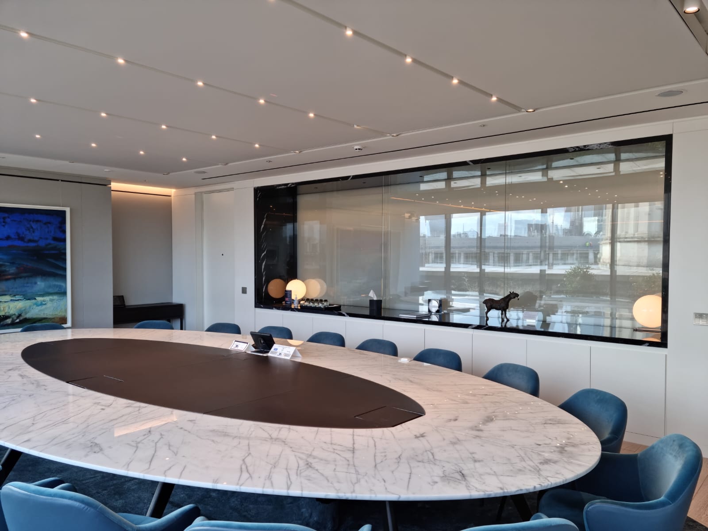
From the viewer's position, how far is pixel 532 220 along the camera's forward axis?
6.00 metres

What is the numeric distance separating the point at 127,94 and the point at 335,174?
3643 mm

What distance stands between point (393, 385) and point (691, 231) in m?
3.16

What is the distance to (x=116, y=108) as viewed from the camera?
13.9 ft

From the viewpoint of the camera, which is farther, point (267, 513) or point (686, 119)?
point (686, 119)

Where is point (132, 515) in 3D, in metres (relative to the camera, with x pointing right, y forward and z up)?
(-0.98, 2.18, -1.11)

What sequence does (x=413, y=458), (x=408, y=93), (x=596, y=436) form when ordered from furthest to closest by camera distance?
(x=408, y=93) > (x=596, y=436) > (x=413, y=458)

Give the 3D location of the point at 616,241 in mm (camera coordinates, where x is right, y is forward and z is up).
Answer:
(2852, 5324, 262)

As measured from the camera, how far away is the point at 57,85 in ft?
12.1

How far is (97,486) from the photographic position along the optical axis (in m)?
3.52

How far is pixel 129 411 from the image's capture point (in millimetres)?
2711

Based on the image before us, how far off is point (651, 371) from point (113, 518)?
15.0 ft

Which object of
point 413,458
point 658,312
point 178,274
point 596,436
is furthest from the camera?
point 178,274

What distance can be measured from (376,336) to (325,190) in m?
2.89

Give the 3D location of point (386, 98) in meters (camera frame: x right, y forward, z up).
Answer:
(0.26, 3.93, 1.34)

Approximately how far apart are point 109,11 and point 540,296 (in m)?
5.16

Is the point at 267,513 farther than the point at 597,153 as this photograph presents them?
No

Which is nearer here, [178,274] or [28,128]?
[28,128]

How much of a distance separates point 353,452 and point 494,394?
1292 millimetres

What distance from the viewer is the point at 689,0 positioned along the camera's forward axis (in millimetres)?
2387

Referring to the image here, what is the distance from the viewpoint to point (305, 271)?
860 cm

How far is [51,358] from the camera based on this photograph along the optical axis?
4.08 meters

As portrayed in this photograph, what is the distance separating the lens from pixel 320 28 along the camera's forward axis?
2.73 m
